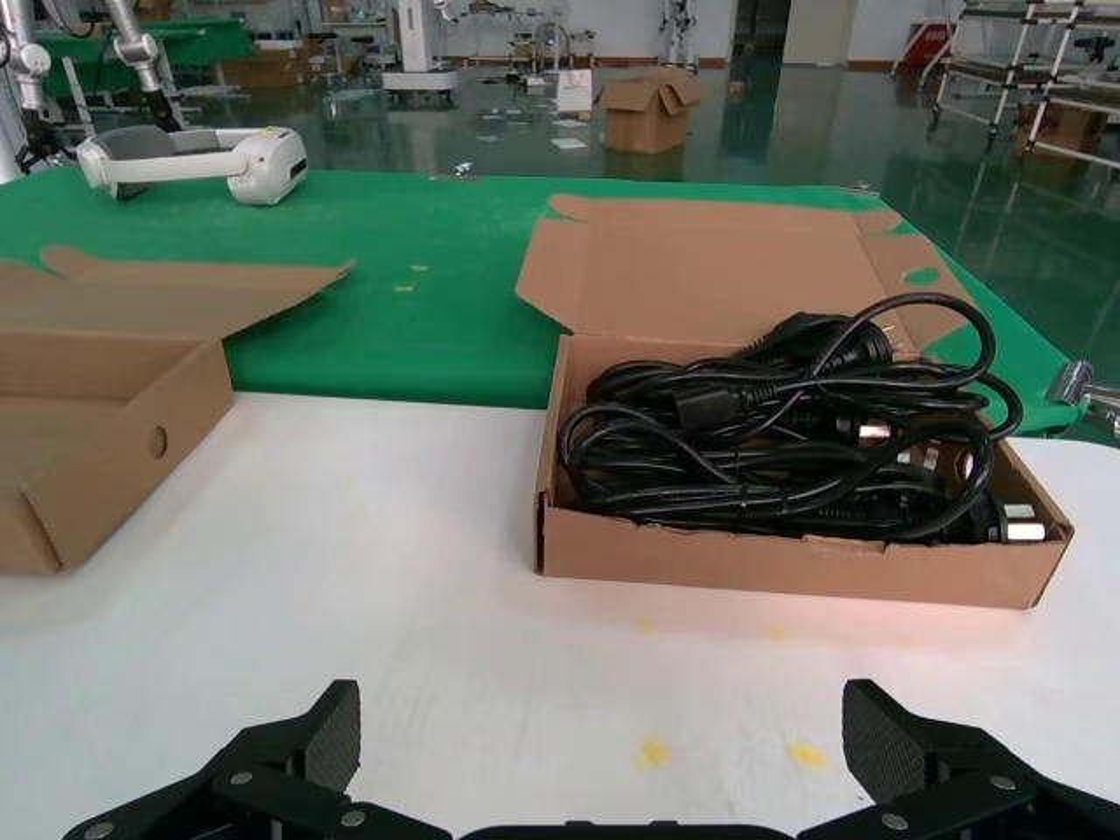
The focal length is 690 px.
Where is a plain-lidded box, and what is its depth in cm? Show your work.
Pixel: (648, 105)
Edge pixels: (606, 110), (690, 110)
Apparent span = 690 - 606 = 84 px
Actual span ≈ 49.7 cm
Distance from the camera = focal length · actual span / apparent span = 690 · 49.7 / 84 = 408.2 cm
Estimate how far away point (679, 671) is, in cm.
29.6
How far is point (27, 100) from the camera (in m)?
1.875
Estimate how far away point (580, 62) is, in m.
6.455
